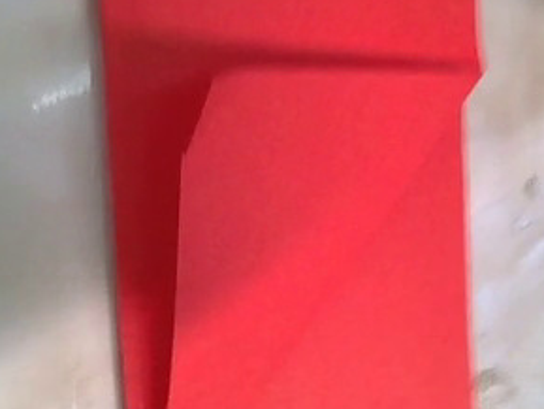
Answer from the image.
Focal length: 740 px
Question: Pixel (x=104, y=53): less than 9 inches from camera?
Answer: Yes.

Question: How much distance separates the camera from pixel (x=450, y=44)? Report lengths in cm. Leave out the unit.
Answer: 18.1

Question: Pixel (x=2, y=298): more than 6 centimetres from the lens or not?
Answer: Yes.

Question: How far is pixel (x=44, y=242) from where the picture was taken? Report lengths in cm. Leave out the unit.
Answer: 13.1

